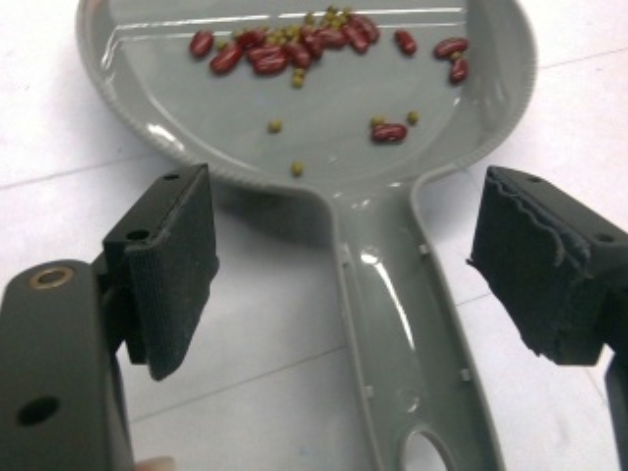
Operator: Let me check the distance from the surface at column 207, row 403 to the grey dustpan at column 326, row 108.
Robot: About 12.5 centimetres.
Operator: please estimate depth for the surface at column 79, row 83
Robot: About 18.0 centimetres.
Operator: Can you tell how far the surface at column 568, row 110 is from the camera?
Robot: About 19.1 centimetres.
